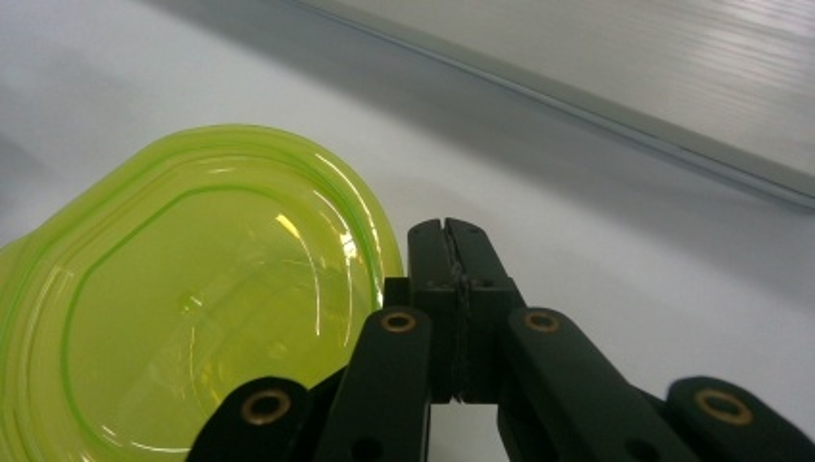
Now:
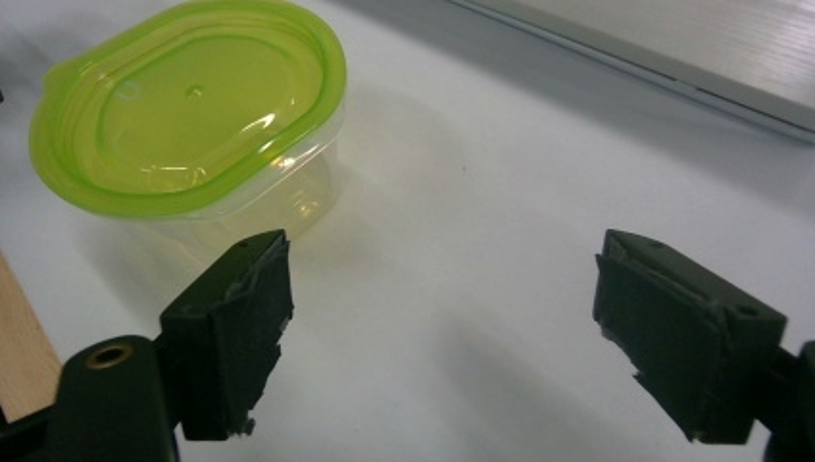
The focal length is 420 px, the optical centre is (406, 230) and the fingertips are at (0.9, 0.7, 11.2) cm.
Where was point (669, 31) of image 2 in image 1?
[645, 77]
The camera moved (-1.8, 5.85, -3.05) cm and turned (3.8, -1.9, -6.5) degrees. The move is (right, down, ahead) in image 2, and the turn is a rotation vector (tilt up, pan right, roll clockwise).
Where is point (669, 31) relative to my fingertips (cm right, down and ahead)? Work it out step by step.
In image 1: (645, 77)
Lens distortion: small
Corrected for the turn = (645, 77) rotated by (-3.8, 1.9, 6.5) degrees = (673, 134)
Shift in y = 134 - 31 = 103 px
Pixels from centre = 134 - 230 = -96 px
Depth = (focal length · move down - pixels from centre · move ahead) / shift = (420 · 5.85 - (-96) · (-3.05)) / 103 = (2457 - 292.8) / 103 = 2164.2 / 103 = 21.0 cm
Right of the camera ≈ 13.3 cm
Down from the camera ≈ -10.1 cm
Offset = (right, down, depth) - fingertips = (13.3, -10.1, 21.0) - (0.9, 0.7, 11.2) = (12.4, -10.8, 9.8) cm
Would closing now pinch that exact spot? no
